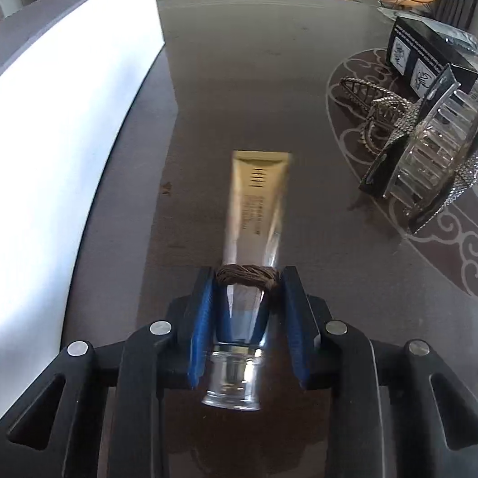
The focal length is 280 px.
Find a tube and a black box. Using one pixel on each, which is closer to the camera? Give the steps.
Tube: pixel (245, 285), depth ≈ 10.8 cm
Black box: pixel (418, 52), depth ≈ 18.4 cm
Comparison: 10.8 < 18.4
Closer to the camera: tube
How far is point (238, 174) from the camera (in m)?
0.144
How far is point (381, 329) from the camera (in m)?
0.117
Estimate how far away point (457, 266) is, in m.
0.130
